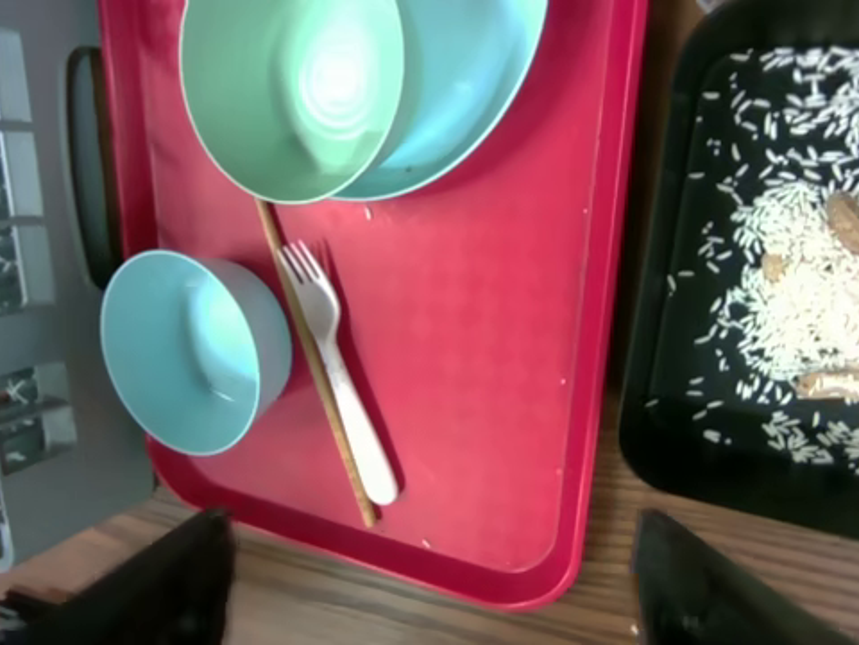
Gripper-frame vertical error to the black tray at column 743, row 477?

9.6 centimetres down.

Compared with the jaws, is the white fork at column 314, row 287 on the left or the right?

Left.

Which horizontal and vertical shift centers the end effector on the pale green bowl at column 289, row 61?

7.7 centimetres left, 6.9 centimetres up.

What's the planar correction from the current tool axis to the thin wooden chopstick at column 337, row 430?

5.8 centimetres left, 12.9 centimetres down.

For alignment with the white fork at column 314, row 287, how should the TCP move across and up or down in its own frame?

6.8 centimetres left, 4.7 centimetres down.

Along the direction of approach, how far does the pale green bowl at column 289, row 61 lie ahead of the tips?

Around 25.8 centimetres.

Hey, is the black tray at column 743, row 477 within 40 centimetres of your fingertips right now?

Yes.

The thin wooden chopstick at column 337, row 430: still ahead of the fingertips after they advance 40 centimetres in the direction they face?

No.

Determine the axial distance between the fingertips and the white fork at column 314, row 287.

Around 23.1 centimetres.

